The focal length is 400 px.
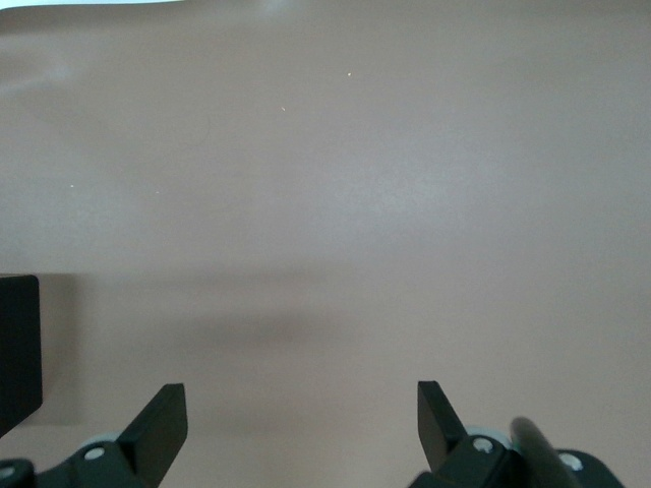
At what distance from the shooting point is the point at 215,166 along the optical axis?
0.618m

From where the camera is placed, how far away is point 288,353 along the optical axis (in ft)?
2.070

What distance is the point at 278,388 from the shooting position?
0.634 metres

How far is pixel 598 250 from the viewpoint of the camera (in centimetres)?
60.9

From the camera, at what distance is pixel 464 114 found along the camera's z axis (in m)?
0.604

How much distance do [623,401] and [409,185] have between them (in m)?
0.484

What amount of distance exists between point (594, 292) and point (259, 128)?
584 millimetres

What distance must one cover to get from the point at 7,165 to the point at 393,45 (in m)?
0.641

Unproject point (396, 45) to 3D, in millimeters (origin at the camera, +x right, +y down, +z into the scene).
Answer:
(104, -308, 600)

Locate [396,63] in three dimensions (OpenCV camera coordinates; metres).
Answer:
(0.105, -0.280, 0.602)

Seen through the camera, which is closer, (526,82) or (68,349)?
(526,82)

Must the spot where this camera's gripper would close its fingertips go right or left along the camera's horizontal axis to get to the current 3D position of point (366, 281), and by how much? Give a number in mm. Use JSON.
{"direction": "right", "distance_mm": 72}

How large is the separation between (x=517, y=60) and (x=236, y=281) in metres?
0.553

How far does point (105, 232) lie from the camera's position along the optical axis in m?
0.629

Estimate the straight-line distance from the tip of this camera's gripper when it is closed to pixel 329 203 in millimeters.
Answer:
470

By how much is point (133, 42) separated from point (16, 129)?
23.5cm

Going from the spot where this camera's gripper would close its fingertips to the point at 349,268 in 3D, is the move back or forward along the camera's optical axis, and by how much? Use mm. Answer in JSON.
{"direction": "forward", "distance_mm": 457}

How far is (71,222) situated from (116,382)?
0.272 meters

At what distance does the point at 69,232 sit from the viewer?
630 mm

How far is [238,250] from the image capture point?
0.624m

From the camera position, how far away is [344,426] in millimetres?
635

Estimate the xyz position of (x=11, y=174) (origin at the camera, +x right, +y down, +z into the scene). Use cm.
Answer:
(-50.9, -11.5, 62.8)

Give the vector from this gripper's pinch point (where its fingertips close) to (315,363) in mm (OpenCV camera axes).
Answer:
(-9, 129, 467)
